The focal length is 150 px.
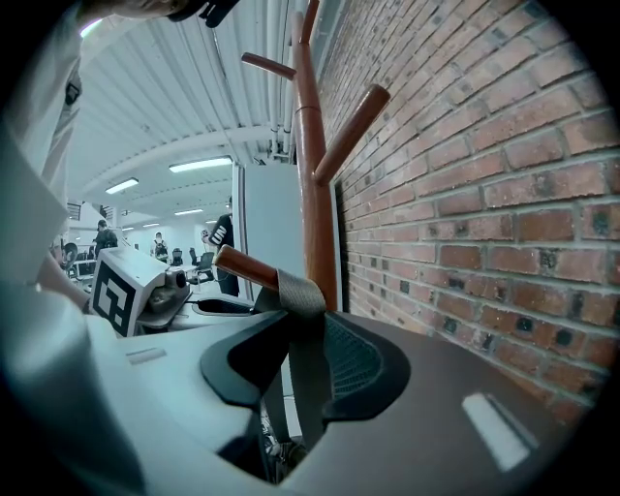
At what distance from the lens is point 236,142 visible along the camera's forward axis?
1.94 m

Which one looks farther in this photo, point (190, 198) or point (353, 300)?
point (190, 198)

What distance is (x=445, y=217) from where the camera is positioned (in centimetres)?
27.0

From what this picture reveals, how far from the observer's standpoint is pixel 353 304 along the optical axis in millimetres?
814

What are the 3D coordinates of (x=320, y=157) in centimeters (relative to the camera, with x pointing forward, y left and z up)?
(13.1, -1.0, 8.7)

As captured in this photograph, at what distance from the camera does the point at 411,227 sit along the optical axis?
382 mm

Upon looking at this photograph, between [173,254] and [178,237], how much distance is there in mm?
667

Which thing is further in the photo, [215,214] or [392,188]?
[215,214]

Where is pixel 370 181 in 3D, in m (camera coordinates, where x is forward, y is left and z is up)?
(0.553, -0.249, 0.264)

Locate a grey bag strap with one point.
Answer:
[300,290]

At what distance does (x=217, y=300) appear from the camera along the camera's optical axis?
0.536 ft

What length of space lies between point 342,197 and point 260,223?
0.50 metres

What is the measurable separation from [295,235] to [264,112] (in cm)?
212.4

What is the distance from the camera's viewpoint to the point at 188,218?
14.174ft

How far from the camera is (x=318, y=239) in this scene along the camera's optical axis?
0.444ft

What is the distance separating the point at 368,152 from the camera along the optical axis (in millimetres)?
524

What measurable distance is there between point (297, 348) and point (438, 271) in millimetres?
390

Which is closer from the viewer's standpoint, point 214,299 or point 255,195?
point 214,299
